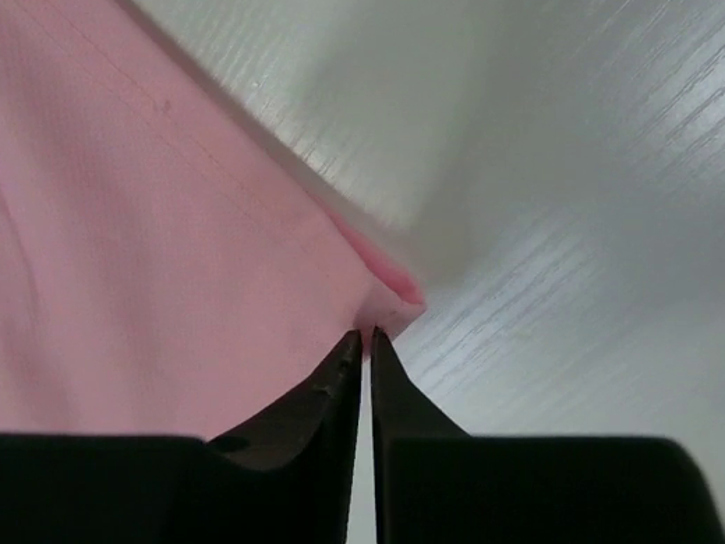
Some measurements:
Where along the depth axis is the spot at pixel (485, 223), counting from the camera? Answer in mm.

142

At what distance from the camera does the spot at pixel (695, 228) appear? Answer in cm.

13.4

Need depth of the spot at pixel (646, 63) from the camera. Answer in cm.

12.0

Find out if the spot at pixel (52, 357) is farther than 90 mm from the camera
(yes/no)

Yes.

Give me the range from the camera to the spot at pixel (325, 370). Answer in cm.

11.6

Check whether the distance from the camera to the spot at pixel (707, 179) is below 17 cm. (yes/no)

Yes.

